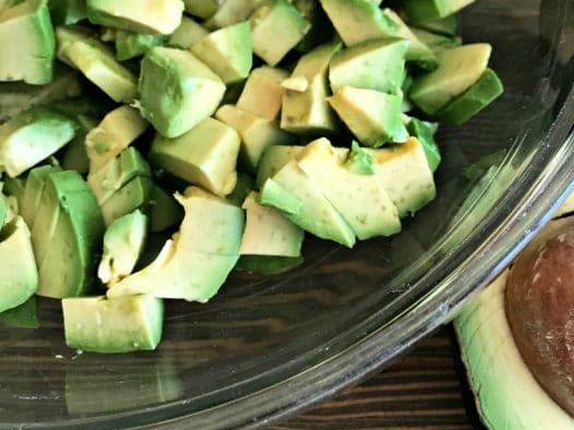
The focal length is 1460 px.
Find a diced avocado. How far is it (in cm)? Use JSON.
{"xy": [190, 252], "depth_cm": 32.1}
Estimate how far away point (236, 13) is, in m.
0.346
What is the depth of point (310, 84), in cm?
32.7
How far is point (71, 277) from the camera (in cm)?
32.1
